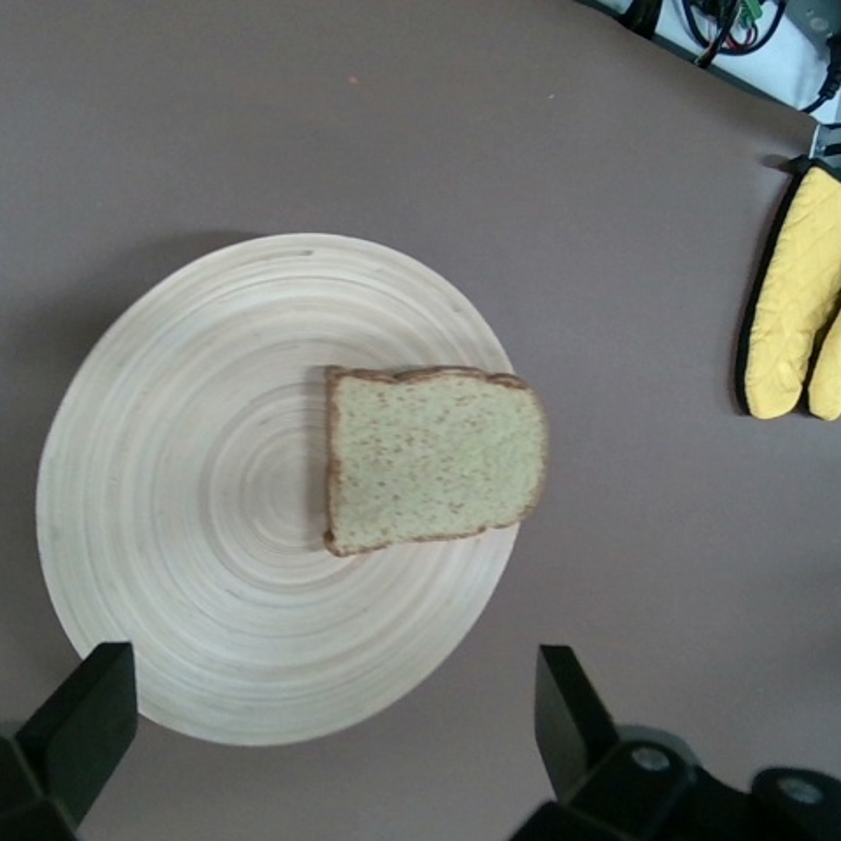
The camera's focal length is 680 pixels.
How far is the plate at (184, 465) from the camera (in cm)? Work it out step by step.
True size ~ 30.1 cm
Edges: (267, 236), (283, 742)
Size in pixels = sqrt((283 - 267)**2 + (742 - 236)**2) = 506 px
Depth = focal length * true size / size in pixels = 680 * 30.1 / 506 = 40.5 cm
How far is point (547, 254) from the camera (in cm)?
49.6
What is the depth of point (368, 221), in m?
0.427
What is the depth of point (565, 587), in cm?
56.5
